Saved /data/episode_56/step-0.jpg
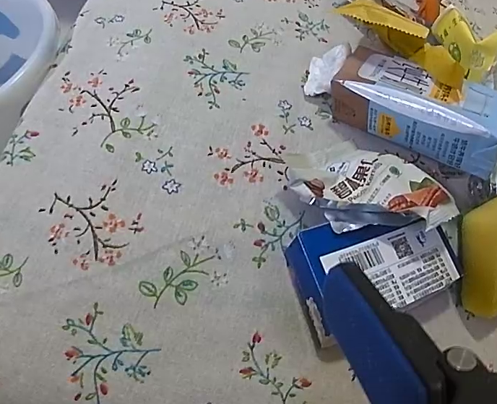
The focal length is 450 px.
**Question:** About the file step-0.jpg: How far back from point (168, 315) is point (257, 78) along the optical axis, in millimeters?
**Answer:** 99 millimeters

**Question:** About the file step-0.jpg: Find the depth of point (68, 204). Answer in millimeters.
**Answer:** 229 millimeters

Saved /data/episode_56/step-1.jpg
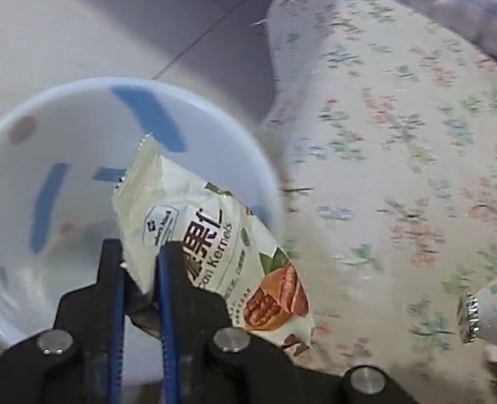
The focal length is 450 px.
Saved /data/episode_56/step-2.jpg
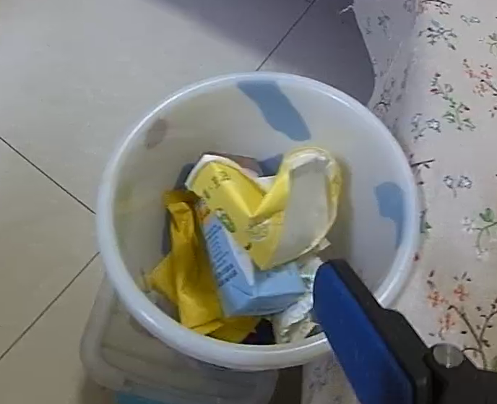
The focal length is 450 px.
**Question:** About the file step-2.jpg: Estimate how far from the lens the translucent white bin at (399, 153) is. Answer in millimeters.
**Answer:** 260 millimeters

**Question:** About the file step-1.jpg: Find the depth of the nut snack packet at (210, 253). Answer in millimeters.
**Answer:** 133 millimeters

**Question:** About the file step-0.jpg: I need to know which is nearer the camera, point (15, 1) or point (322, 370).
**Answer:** point (322, 370)

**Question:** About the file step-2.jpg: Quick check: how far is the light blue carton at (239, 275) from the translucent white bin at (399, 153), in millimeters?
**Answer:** 124 millimeters

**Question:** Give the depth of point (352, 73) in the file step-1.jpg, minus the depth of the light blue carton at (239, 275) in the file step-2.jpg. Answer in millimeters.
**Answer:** 73 millimeters

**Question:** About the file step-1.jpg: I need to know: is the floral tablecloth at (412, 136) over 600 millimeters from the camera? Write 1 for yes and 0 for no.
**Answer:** 0

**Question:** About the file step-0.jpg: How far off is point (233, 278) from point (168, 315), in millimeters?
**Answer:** 39 millimeters

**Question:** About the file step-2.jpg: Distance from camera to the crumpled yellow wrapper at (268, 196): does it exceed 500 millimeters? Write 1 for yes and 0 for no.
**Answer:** 0

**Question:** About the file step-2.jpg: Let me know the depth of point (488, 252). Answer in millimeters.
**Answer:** 250 millimeters

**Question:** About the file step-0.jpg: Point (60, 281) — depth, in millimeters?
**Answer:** 206 millimeters

